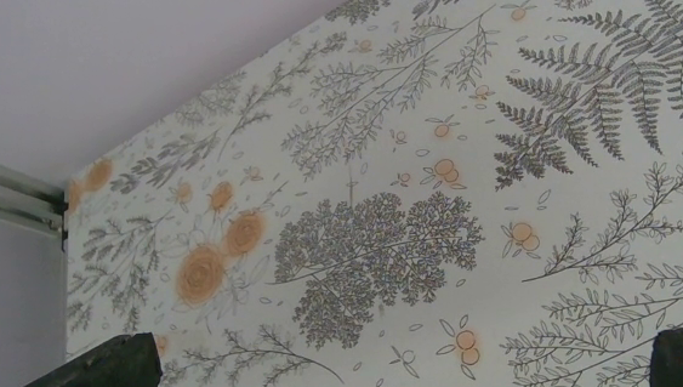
From this vantage point, how far off is point 246,61, in mm? Digits only.
436
distance from camera to point 119,138, in mm? Digits only.
473
Is point 96,117 farther from the camera than point 186,269?
yes
What's the distance to point 26,0 from the camera position, in mm? Digits only.
353
Give me the direct distance from point 654,212 to point 246,61. Measure in mm. Digits only.
324
Which is more close to camera, point 222,27 or point 654,212?
point 654,212
